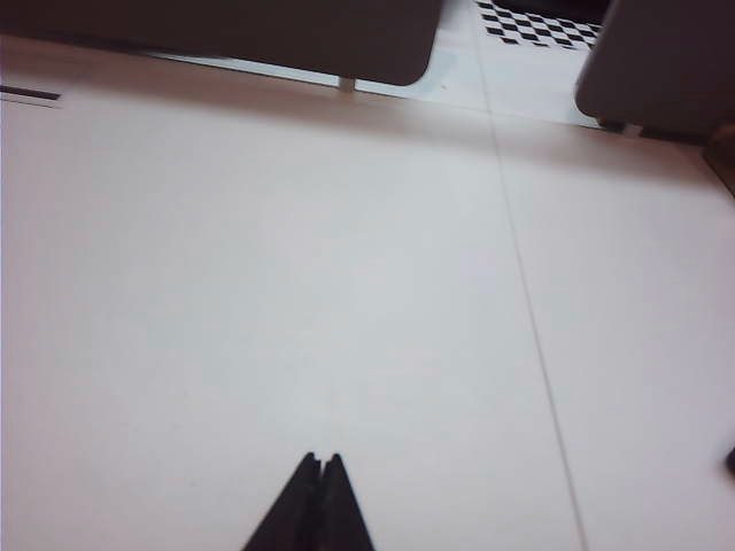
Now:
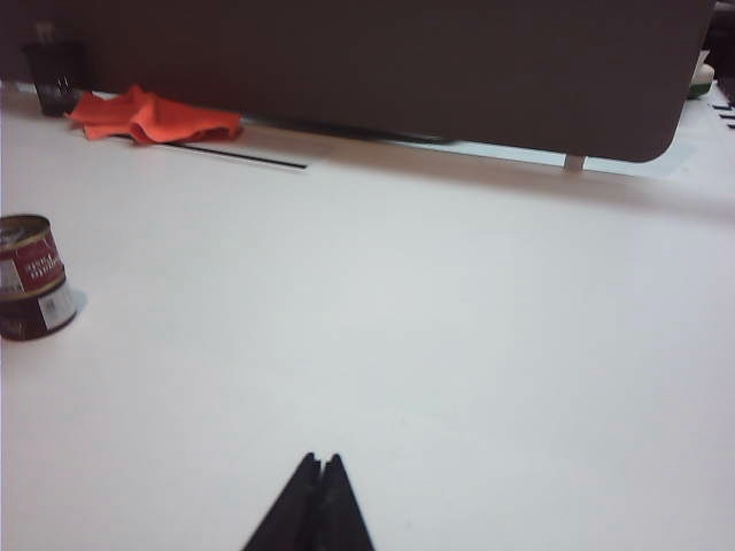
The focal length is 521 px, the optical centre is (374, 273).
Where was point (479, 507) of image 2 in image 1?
[254, 459]
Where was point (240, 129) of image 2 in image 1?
out of view
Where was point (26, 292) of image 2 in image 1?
out of view
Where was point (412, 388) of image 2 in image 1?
[195, 361]
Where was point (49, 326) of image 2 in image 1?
out of view
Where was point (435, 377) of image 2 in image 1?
[216, 345]
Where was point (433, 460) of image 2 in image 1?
[216, 427]
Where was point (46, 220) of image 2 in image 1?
out of view
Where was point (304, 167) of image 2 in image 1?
[57, 96]
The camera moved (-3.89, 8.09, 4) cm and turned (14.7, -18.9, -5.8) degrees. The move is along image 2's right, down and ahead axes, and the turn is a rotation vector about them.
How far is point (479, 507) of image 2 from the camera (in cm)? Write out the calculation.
Match in image 1: (254, 459)
Lens distortion: small
Without the rotation = (254, 459) rotated by (-14.7, 18.9, 5.8) degrees = (397, 615)
Shift in y = 615 - 507 = 108 px
Pixels from centre = 615 - 273 = 342 px
Depth = (focal length * move down - pixels from centre * move ahead) / shift = (521 * 8.09 - 342 * 4) / 108 = (4214.89 - 1368) / 108 = 2846.89 / 108 = 26.4 cm
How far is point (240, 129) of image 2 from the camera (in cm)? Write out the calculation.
Match in image 1: out of view, so can't triangulate
Depth: about 80.1 cm
